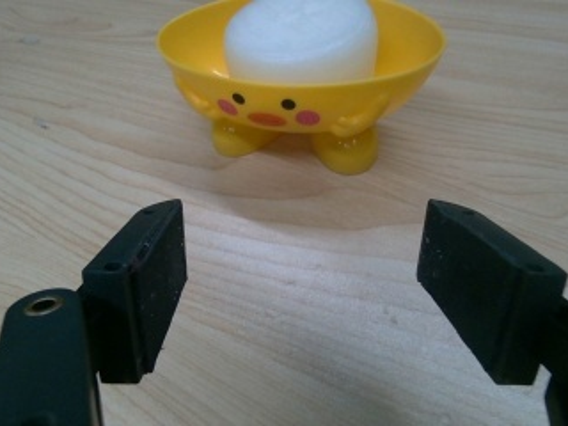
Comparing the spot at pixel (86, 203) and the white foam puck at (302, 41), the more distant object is the spot at pixel (86, 203).
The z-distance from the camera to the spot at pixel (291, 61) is 0.146 m.
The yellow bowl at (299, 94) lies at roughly 0.144 m from the camera.
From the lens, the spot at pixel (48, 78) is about 0.273 m away.
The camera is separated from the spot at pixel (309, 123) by 0.158 m.
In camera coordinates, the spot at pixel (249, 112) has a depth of 0.160 m.
